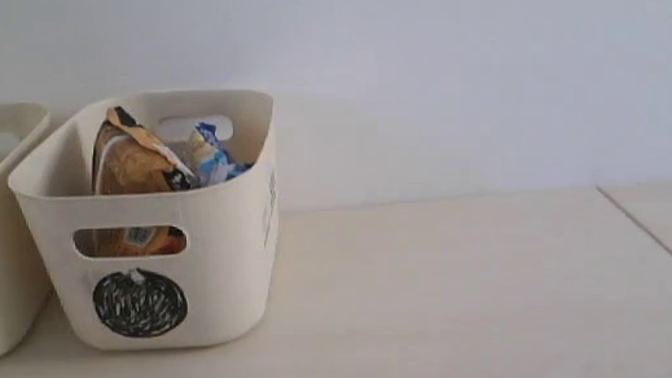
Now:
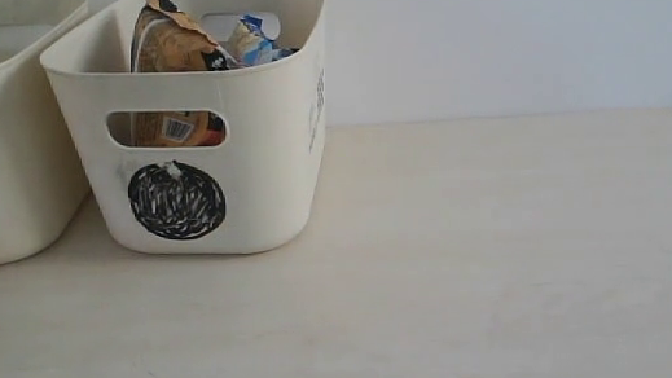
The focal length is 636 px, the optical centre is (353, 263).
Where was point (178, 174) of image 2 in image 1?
[141, 280]
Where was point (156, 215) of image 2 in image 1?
[120, 317]
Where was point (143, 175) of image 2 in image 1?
[107, 282]
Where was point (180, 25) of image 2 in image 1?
[141, 143]
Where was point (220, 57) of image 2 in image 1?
[179, 174]
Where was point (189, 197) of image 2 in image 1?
[152, 299]
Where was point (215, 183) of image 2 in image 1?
[176, 286]
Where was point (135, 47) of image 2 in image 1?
[97, 159]
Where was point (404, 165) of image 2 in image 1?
[353, 249]
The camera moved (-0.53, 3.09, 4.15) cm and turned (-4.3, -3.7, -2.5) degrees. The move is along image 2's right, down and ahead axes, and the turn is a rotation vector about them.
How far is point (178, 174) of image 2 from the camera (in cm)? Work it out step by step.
In image 1: (141, 280)
Lens distortion: small
With the camera's turn undone = (141, 280) rotated by (4.3, 3.7, 2.5) degrees = (186, 224)
Disparity in y = 224 - 174 = 50 px
Pixels from centre = 224 - 263 = -39 px
Depth = (focal length · move down - pixels from centre · move ahead) / disparity = (636 · 3.09 - (-39) · 4.15) / 50 = (1965.24 - (-161.85)) / 50 = 2127.09 / 50 = 42.5 cm
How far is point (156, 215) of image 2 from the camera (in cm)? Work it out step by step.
In image 1: (120, 317)
Lens distortion: small
With the camera's turn undone = (120, 317) rotated by (4.3, 3.7, 2.5) degrees = (165, 259)
Disparity in y = 259 - 215 = 44 px
Pixels from centre = 259 - 263 = -4 px
Depth = (focal length · move down - pixels from centre · move ahead) / disparity = (636 · 3.09 - (-4) · 4.15) / 44 = (1965.24 - (-16.6)) / 44 = 1981.84 / 44 = 45.0 cm
